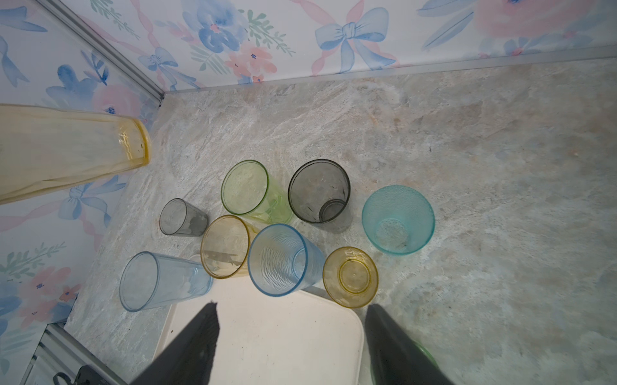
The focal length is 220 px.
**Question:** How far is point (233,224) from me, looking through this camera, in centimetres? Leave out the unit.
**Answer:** 33.0

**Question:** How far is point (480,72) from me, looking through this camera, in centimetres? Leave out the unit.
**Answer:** 40.1

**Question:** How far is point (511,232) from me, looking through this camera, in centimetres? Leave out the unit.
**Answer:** 31.2

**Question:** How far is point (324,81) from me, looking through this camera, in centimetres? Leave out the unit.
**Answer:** 52.2

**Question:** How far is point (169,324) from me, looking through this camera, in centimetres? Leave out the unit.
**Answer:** 45.5

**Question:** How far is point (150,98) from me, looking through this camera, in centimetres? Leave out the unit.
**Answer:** 78.0

